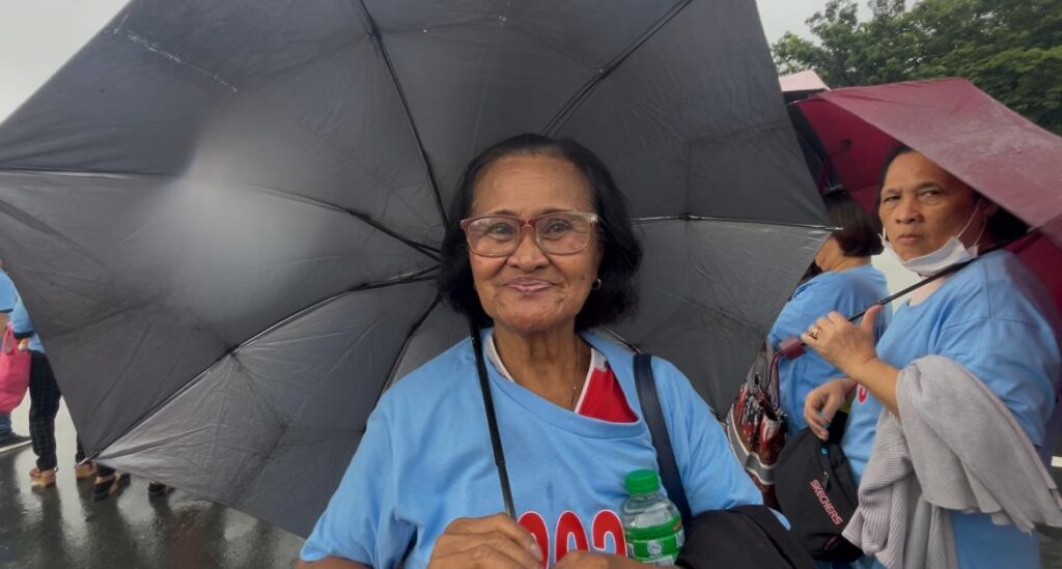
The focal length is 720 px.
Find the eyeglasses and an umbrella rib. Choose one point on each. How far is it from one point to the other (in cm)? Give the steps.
Eyeglasses: at (543, 227), depth: about 76.1 cm
Umbrella rib: at (235, 349), depth: about 85.4 cm
Offset across the image: about 39.0 cm
Depth offset = 85.4 - 76.1 = 9.3 cm
Total distance = sqrt(offset across the image^2 + depth offset^2) = sqrt(39.0^2 + 9.3^2) = 40.1 cm
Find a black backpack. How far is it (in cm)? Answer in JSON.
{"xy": [817, 492], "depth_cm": 108.5}
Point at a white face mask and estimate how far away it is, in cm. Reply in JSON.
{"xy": [943, 253], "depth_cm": 98.2}
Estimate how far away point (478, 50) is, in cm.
81.2
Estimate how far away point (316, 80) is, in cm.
77.9
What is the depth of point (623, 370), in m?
0.807
